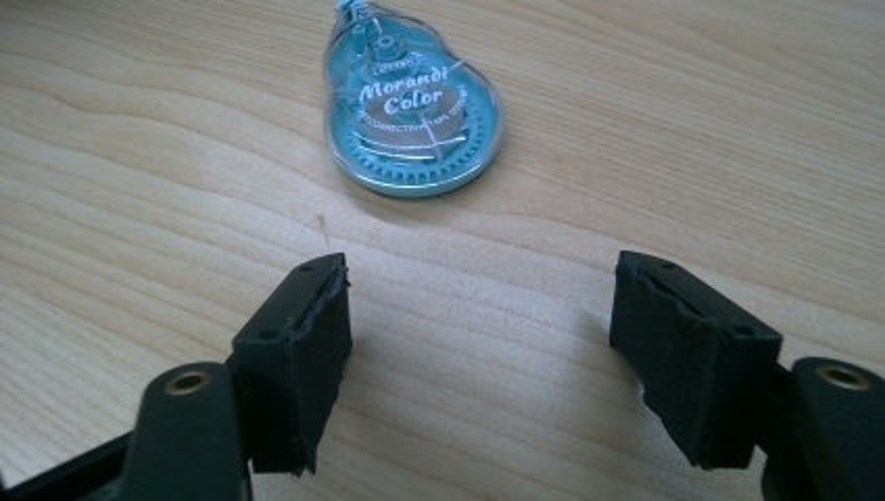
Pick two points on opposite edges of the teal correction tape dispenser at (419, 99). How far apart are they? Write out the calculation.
Physical size ≈ 5.1 cm
Edges: (328, 99), (497, 99)
Size in pixels = 497 − 328 = 169 px
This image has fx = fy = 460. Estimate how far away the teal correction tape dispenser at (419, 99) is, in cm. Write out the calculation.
Depth = focal length × physical size / size in pixels = 460 × 5.1 / 169 = 13.9 cm
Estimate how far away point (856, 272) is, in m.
0.118
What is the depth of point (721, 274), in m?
0.117
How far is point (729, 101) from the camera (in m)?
0.151
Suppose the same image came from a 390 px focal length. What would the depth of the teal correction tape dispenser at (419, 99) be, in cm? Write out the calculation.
Depth = focal length × physical size / size in pixels = 390 × 5.1 / 169 = 11.8 cm
